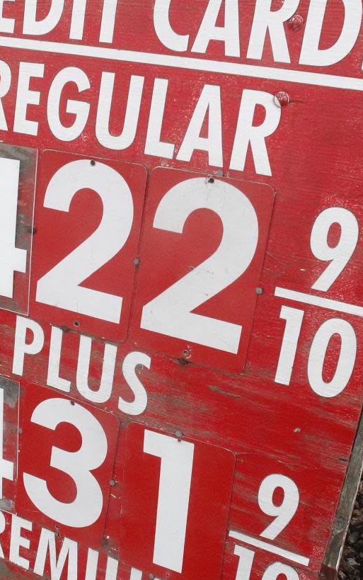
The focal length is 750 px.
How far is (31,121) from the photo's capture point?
171cm

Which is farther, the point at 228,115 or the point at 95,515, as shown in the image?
the point at 95,515

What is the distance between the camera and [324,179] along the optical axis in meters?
1.45

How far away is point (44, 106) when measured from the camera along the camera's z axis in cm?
169

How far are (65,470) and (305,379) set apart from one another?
68cm

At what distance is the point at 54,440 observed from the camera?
184 cm

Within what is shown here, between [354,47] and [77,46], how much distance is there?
593 millimetres

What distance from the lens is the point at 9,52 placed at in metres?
1.70

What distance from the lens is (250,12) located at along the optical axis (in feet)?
4.78

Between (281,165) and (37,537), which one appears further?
(37,537)

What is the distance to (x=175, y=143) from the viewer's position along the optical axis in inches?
61.4

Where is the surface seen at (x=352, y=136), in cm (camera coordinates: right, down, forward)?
(31, -28, 141)

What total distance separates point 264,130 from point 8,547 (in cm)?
129

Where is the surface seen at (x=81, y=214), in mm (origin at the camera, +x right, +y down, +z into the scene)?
(-226, -170, 1691)

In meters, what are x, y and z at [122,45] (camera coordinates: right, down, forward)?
(-0.12, -0.51, 1.58)

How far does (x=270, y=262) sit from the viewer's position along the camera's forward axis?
1522 mm

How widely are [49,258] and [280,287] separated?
1.83ft

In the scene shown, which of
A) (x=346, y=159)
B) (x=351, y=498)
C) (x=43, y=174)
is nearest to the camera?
(x=346, y=159)

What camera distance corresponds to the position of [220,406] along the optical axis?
163cm

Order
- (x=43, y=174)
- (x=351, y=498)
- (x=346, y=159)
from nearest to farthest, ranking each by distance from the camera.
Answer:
1. (x=346, y=159)
2. (x=43, y=174)
3. (x=351, y=498)

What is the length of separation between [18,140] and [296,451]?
0.93 metres

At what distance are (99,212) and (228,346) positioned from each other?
1.36 ft

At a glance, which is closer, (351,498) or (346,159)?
(346,159)
